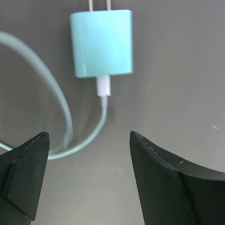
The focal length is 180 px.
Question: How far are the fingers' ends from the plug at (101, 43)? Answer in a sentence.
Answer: The distance from the fingertips to the plug at (101, 43) is 7.1 centimetres.

